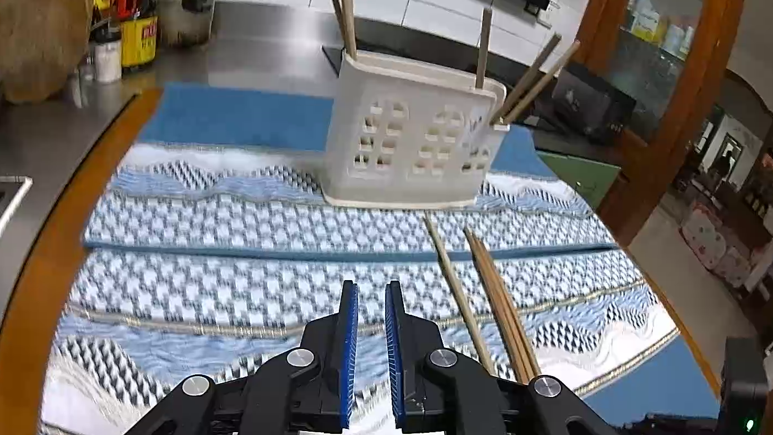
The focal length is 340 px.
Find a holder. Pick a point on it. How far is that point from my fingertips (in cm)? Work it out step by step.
Where the fingertips would meet: at (369, 294), depth: about 13.1 cm
Holder: at (411, 141), depth: about 31.9 cm
Forward = object depth - fingertip depth = 31.9 - 13.1 = 18.8 cm
Right of the fingertips: about 4.0 cm
Down from the fingertips: about -9.5 cm
Distance = sqrt(forward^2 + right^2 + down^2) = sqrt(18.8^2 + 4.0^2 + (-9.5)^2) = 21.4 cm
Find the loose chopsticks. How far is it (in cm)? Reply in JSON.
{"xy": [494, 301], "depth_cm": 28.5}
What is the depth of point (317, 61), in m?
0.85
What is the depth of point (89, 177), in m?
0.29
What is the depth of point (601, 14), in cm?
109.3
